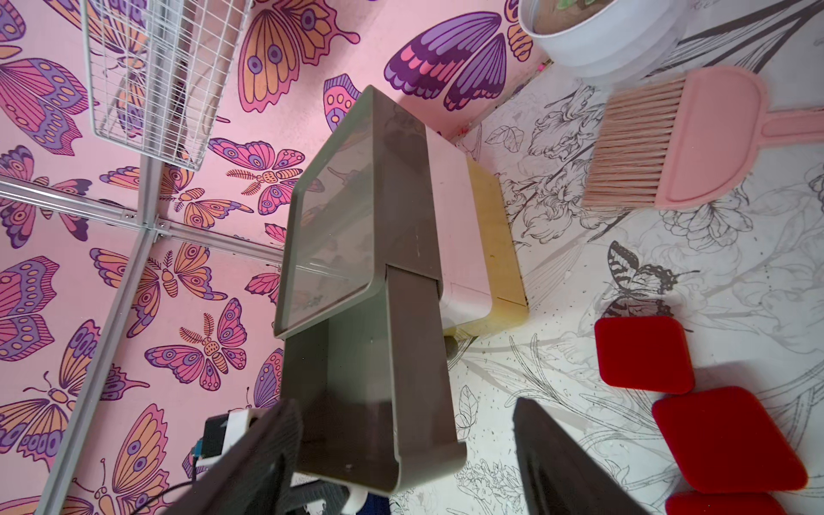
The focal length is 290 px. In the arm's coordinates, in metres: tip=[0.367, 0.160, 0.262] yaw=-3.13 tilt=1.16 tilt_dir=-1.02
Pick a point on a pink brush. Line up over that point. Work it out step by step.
Pink brush: pixel (685, 131)
Going straight down, the gripper lands at: (635, 408)
Offset right in the image ≈ 0.097 m
Offset up in the image ≈ 0.206 m
Image right, in the arm's axes = (cos(yaw), sin(yaw)) = (cos(-3.13), sin(-3.13)) = (-1.000, -0.012)
Image up, in the arm's axes = (-sin(yaw), cos(yaw)) = (0.012, -1.000)
Move = offset right × image right + offset up × image up = 0.097 × (-1.000, -0.012) + 0.206 × (0.012, -1.000) = (-0.095, -0.207) m
Goal = tip + move = (0.367, 0.160) + (-0.095, -0.207) = (0.272, -0.047) m
Distance to move = √((-0.095)² + (-0.207)²) = 0.228 m
Lined up before the move (within 0.02 m)? 0.228 ≥ 0.02, so no
